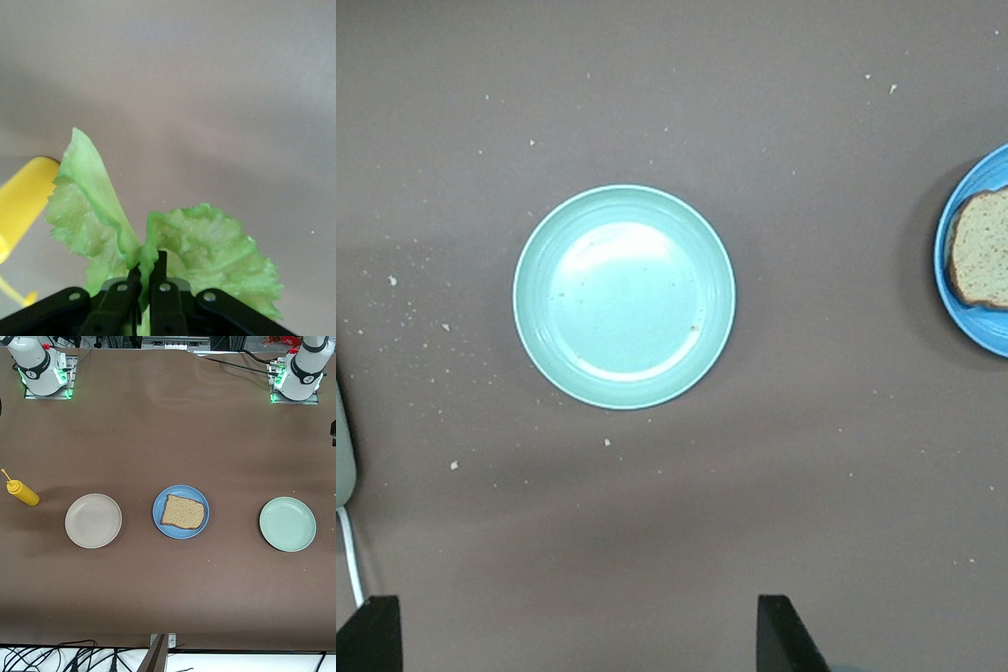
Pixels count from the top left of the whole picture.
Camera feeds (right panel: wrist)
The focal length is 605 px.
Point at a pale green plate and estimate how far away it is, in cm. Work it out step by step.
Position in the image: (624, 296)
Endpoints: (624, 186), (624, 409)
Size in pixels = 409 - 186 = 223 px
Actual size: about 20.0 cm
Distance = focal length * actual size / size in pixels = 605 * 20.0 / 223 = 54.3 cm
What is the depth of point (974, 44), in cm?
52.0
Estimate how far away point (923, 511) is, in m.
0.583
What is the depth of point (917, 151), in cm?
53.4
